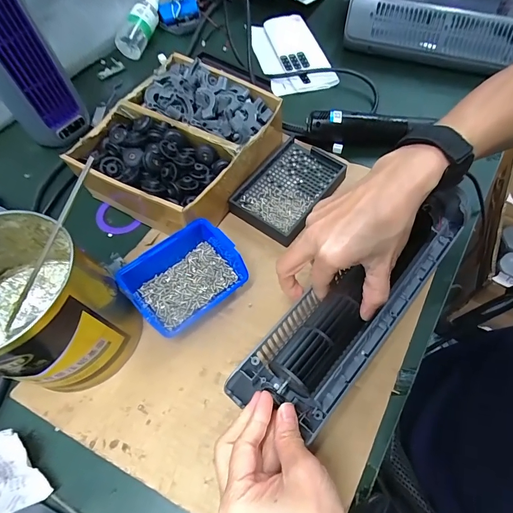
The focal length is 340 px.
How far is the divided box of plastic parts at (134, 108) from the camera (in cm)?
41.6
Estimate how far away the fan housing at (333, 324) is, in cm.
33.4
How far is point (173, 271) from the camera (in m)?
0.33
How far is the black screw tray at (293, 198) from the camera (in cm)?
43.7
